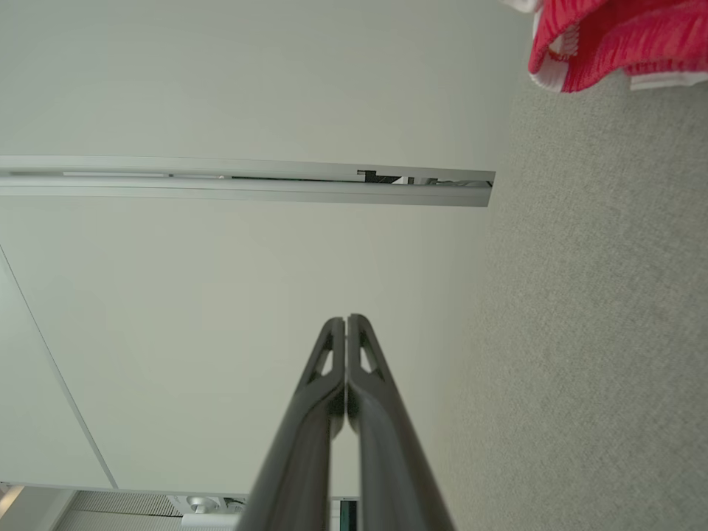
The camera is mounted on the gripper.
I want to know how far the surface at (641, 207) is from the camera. 180 millimetres
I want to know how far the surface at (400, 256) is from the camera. 739 millimetres
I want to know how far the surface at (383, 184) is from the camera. 690 millimetres
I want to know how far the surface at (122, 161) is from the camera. 663 millimetres
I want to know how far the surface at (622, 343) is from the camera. 182 millimetres
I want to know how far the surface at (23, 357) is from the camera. 802 millimetres
